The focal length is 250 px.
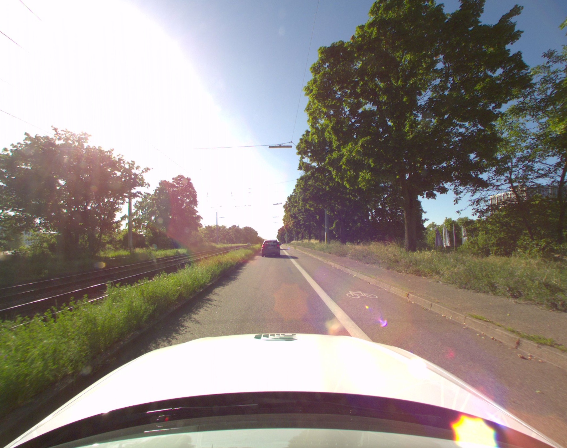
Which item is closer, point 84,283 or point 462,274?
point 462,274

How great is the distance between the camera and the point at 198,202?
158 ft

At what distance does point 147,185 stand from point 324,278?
25.5 meters

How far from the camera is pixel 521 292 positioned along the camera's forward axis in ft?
19.6

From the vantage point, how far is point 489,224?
541 inches

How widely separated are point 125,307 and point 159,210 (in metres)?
43.0

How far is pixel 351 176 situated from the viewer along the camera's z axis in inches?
582

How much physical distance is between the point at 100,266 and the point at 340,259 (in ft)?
47.5

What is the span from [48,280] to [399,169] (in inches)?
598

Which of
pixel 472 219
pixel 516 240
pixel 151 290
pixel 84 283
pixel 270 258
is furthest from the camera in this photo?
pixel 270 258

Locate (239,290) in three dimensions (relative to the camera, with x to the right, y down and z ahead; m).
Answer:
(-1.34, 1.97, 7.41)

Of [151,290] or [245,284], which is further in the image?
[245,284]

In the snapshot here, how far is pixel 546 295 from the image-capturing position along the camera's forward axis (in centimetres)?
521

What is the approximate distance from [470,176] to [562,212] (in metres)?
4.55

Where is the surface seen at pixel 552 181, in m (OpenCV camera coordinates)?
(13.03, -2.00, 13.19)

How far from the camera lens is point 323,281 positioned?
9.03 meters

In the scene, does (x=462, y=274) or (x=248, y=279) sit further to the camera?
(x=248, y=279)

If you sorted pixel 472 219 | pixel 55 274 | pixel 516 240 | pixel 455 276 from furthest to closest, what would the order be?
pixel 472 219
pixel 516 240
pixel 55 274
pixel 455 276

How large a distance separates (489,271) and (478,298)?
2.06 meters

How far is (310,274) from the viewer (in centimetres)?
1099

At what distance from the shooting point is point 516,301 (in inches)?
215

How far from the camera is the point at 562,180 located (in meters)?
12.2

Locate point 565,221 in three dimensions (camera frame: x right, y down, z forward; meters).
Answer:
(12.15, -0.09, 11.68)
